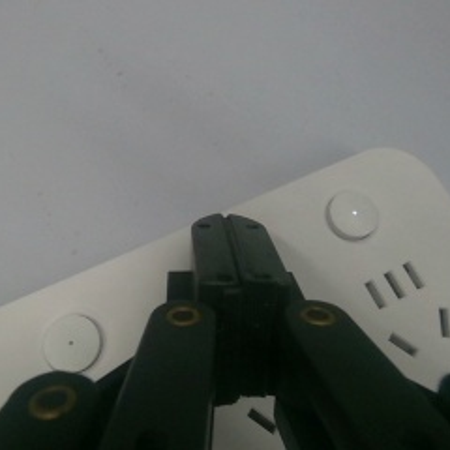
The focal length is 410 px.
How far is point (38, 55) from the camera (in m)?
0.17
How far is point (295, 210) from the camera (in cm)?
11.6
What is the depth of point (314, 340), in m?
0.06
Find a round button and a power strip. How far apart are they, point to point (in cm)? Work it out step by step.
Round button: pixel (353, 212), depth: about 11.5 cm
Power strip: pixel (385, 255), depth: about 11.3 cm
Gap across the image: about 1.4 cm
Depth gap = 11.5 - 11.3 = 0.2 cm
Distance = sqrt(gap across the image^2 + depth gap^2) = sqrt(1.4^2 + 0.2^2) = 1.4 cm
